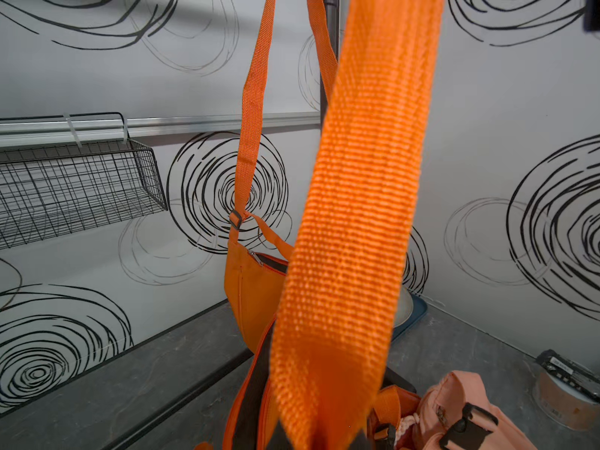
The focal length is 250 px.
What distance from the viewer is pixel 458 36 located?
0.480m

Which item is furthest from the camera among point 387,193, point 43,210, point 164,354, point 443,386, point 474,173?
point 164,354

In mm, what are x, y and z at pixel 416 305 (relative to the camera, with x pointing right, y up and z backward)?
(285, -185, -591)

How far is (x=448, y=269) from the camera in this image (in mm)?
614

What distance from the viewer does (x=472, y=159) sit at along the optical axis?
51.1cm

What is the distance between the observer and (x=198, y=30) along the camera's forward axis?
0.522 m

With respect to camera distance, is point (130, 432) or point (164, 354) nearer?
point (130, 432)

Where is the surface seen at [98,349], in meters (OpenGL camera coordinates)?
(-0.425, -0.247, -0.564)

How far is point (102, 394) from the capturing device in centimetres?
47.9

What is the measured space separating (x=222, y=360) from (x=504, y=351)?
1.892ft

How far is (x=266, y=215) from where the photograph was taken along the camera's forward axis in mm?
750

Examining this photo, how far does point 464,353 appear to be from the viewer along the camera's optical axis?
1.586 ft

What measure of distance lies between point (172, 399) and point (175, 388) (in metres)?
0.020

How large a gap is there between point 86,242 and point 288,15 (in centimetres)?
64.6

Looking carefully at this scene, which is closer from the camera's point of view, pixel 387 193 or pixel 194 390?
pixel 387 193

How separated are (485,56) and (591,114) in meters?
0.195

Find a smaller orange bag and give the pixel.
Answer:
[249, 288]

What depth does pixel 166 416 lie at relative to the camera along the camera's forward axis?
1.358ft
